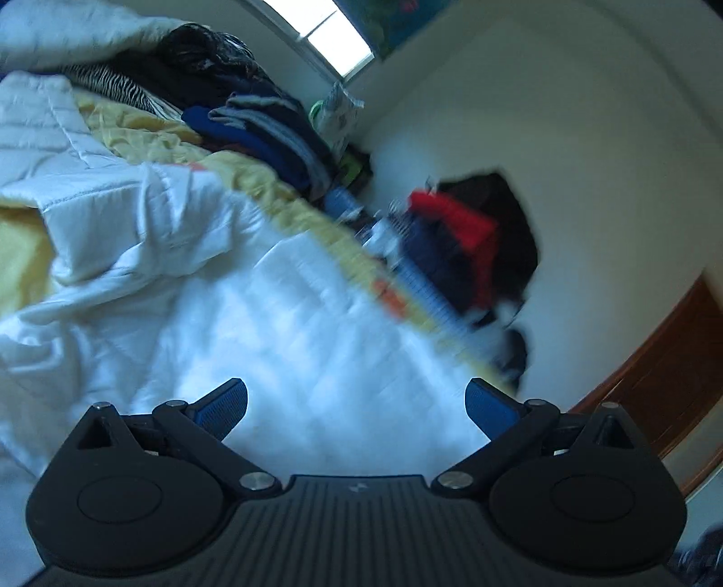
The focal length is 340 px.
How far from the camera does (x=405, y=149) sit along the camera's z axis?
96.14 inches

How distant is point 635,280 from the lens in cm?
166.7

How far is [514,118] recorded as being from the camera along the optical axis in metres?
2.047

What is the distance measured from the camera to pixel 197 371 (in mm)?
170

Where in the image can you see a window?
(325, 36)

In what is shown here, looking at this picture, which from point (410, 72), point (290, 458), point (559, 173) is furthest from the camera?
point (410, 72)

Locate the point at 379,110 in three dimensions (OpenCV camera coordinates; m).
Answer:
(0.182, -1.550, 2.446)

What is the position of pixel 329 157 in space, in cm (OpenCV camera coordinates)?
(-5.1, -26.6, 59.0)

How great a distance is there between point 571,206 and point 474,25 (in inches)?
68.62

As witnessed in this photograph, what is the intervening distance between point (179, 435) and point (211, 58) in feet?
2.587

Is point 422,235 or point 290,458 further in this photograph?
point 422,235

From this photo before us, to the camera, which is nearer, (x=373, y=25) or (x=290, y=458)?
(x=290, y=458)

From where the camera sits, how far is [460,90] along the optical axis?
88.27 inches

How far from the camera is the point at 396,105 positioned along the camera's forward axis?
248.3 centimetres

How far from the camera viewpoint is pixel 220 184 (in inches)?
9.32

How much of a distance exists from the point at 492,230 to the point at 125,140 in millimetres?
1538

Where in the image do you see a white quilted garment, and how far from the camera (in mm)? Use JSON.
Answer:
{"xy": [280, 315], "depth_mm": 261}

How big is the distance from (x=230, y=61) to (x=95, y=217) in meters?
0.668

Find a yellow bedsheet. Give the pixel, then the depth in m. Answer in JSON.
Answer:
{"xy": [135, 135], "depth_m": 0.333}

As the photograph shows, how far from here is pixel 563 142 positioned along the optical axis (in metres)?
1.881
